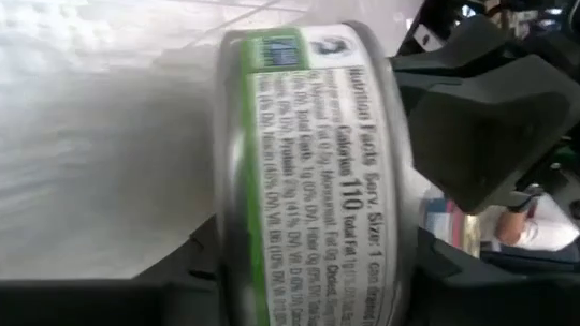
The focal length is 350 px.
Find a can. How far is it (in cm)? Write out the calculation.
Position in the image: (318, 219)
Endpoints: (214, 183), (407, 180)
Apparent size = sqrt((407 - 214)^2 + (183 - 180)^2) = 193 px
Real size: about 3.5 cm
Distance = focal length * real size / apparent size = 350 * 3.5 / 193 = 6.3 cm
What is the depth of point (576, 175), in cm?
12.1
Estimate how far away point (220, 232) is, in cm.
6.3
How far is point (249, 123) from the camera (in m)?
0.064
